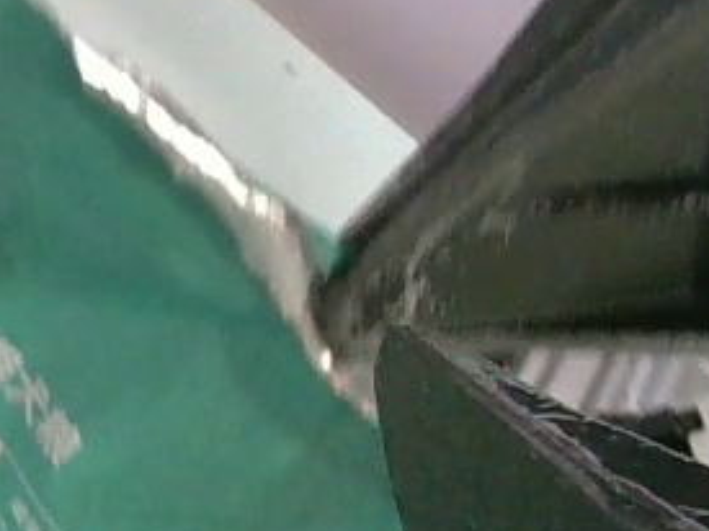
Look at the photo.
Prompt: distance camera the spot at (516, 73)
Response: About 17.6 centimeters.

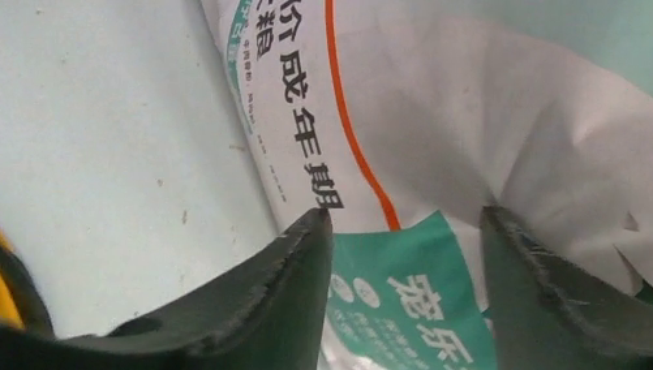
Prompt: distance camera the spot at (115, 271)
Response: About 23.5 centimeters.

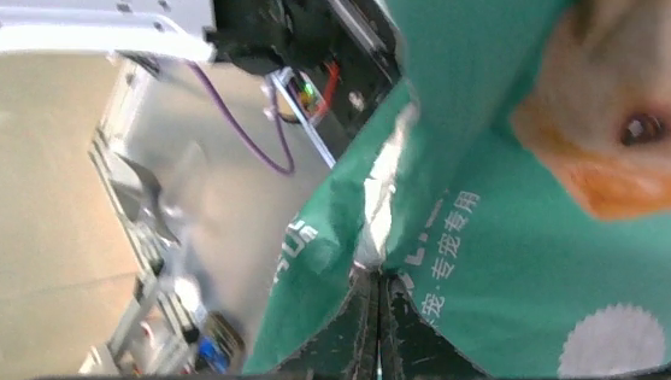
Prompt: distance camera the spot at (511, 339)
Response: About 15.9 centimeters.

